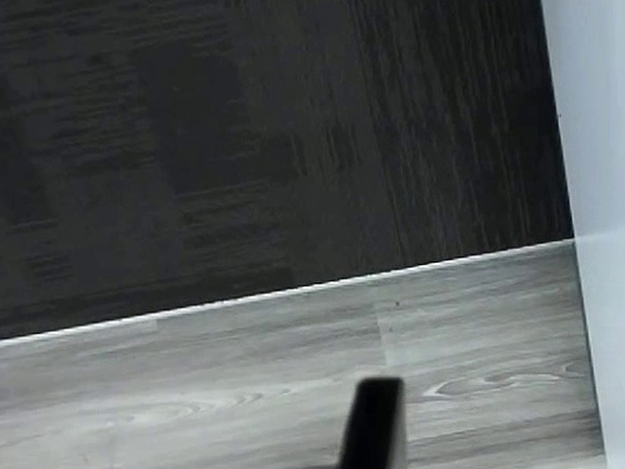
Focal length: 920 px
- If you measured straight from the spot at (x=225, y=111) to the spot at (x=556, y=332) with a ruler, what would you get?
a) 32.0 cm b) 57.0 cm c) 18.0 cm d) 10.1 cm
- b) 57.0 cm
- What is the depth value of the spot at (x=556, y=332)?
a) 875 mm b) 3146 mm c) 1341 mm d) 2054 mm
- c) 1341 mm
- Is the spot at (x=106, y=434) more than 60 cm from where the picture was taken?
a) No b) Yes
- b) Yes
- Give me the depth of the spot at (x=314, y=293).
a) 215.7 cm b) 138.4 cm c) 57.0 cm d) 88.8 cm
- b) 138.4 cm
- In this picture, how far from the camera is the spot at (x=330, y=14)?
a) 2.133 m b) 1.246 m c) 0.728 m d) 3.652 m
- b) 1.246 m
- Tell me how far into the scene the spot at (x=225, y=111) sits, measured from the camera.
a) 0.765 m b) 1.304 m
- b) 1.304 m
